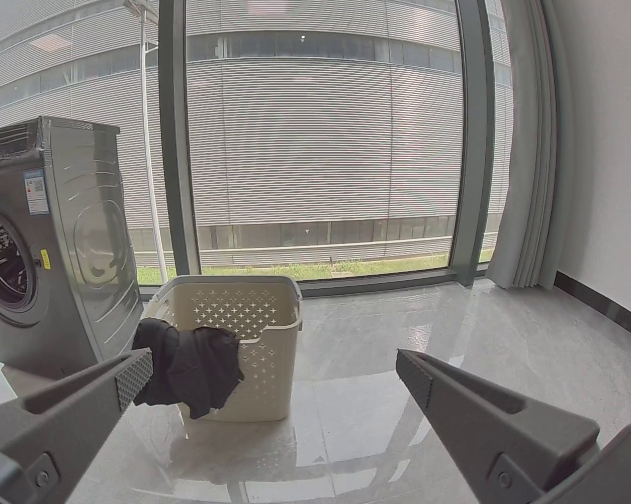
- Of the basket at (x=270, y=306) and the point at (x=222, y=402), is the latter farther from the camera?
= nope
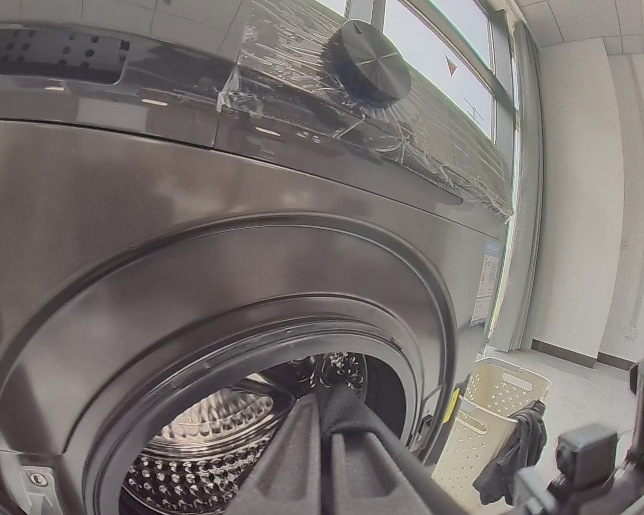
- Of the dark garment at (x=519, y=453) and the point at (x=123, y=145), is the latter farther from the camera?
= nope
